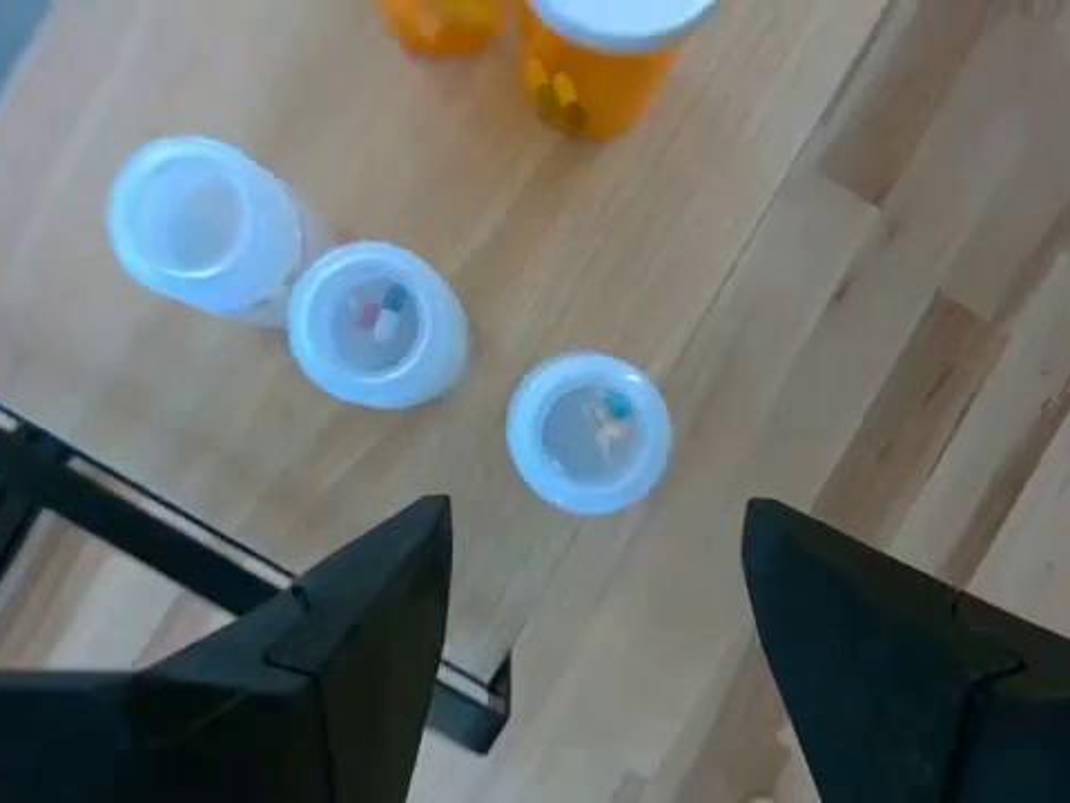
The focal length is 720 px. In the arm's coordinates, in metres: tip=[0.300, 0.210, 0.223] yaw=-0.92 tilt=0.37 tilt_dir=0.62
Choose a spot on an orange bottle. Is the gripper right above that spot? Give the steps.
Orange bottle: pixel (598, 45)
Where the gripper would land: (562, 455)
Offset right in the picture ≈ 0.000 m
Offset up in the picture ≈ 0.091 m
Picture right, in the arm's axes = (cos(yaw), sin(yaw)) = (cos(-0.92), sin(-0.92)) = (0.606, -0.796)
Picture up, in the arm's axes = (-sin(yaw), cos(yaw)) = (0.796, 0.606)
Move = offset right × picture right + offset up × picture up = 0.000 × (0.606, -0.796) + 0.091 × (0.796, 0.606) = (0.072, 0.055) m
Goal = tip + move = (0.300, 0.210) + (0.072, 0.055) = (0.372, 0.265) m
Length of the move = √(0.072² + 0.055²) = 0.091 m
Lined up (within 0.02 m)? 0.091 ≥ 0.02, so no
